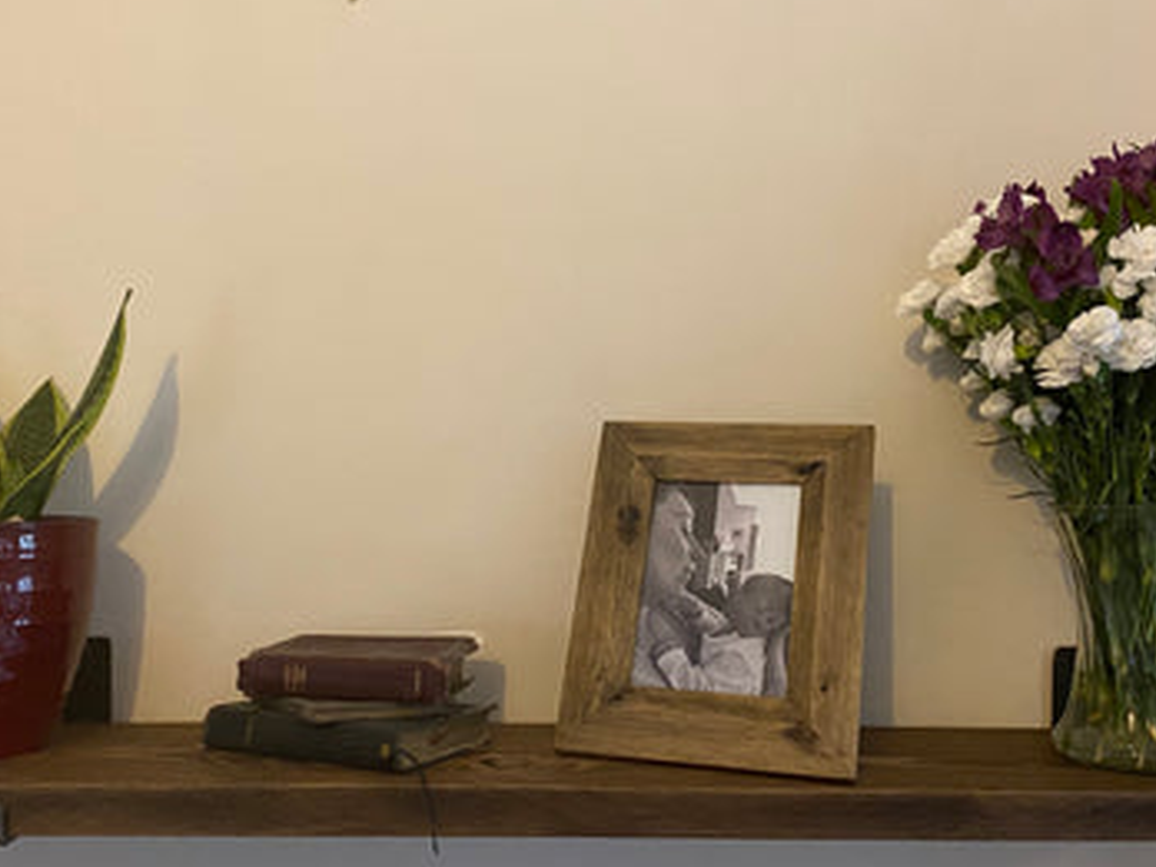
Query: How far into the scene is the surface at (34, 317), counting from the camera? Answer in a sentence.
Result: The camera sees the surface at (34, 317) at a depth of 118.9 centimetres.
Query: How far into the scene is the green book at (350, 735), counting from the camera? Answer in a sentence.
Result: The camera sees the green book at (350, 735) at a depth of 102.9 centimetres.
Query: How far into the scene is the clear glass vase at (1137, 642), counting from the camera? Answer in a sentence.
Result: The camera sees the clear glass vase at (1137, 642) at a depth of 105.1 centimetres.
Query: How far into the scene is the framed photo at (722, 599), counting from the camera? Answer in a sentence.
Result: The camera sees the framed photo at (722, 599) at a depth of 106.7 centimetres.
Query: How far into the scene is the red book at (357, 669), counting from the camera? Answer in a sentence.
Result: The camera sees the red book at (357, 669) at a depth of 104.7 centimetres.
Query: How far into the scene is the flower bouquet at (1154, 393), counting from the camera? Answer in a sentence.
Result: The camera sees the flower bouquet at (1154, 393) at a depth of 105.4 centimetres.
